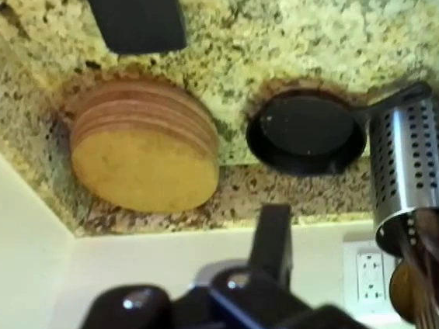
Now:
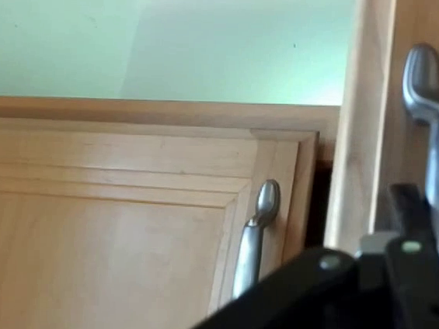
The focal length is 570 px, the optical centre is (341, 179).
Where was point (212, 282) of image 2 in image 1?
out of view
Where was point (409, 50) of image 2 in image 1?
out of view
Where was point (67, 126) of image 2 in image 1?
out of view
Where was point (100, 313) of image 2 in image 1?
out of view
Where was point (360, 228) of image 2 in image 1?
out of view
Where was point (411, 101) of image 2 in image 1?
out of view
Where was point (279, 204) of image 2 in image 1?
out of view
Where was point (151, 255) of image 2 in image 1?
out of view
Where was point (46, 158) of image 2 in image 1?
out of view
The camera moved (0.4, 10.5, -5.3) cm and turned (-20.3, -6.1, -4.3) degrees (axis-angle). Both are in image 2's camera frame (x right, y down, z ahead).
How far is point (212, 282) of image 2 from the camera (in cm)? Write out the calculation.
In image 1: out of view, so can't triangulate
Depth by eye: about 36.6 cm
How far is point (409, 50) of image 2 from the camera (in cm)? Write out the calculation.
In image 1: out of view, so can't triangulate
Depth by eye: about 19.7 cm
